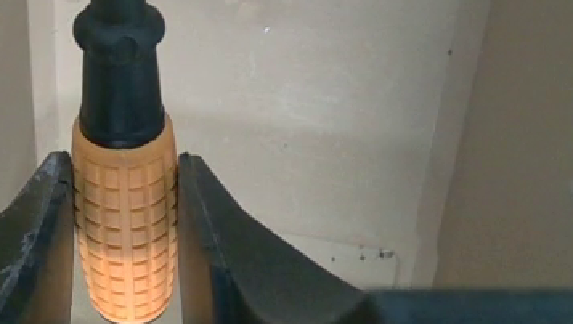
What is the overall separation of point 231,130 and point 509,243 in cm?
12.9

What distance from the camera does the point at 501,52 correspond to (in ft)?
0.867

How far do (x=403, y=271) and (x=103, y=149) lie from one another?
246mm

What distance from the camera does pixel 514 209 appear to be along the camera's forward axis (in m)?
0.235

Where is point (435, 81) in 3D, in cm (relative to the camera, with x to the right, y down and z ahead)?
(5.9, -3.4, 29.9)

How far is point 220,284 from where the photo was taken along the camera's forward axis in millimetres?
82

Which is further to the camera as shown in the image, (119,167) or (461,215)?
(461,215)

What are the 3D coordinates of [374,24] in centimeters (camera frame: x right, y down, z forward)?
(3.4, -5.6, 28.9)

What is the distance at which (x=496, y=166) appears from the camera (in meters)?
0.260

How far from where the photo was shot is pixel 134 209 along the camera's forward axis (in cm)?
13.2

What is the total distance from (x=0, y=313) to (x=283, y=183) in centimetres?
26.6

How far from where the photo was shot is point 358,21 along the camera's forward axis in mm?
288

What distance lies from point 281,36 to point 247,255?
0.212 m

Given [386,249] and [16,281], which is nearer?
[16,281]

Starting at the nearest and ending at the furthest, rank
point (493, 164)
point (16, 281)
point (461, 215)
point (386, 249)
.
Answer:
point (16, 281), point (493, 164), point (461, 215), point (386, 249)

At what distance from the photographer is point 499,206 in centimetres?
25.0

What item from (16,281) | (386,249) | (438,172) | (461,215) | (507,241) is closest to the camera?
(16,281)

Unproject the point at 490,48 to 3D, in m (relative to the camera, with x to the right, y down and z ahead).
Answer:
(0.074, -0.043, 0.276)

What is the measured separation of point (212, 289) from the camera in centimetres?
8.3

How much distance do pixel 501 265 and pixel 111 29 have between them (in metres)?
0.170

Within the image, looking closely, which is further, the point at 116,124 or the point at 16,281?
the point at 116,124

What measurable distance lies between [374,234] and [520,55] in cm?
12.4

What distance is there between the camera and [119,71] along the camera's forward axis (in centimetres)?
11.5
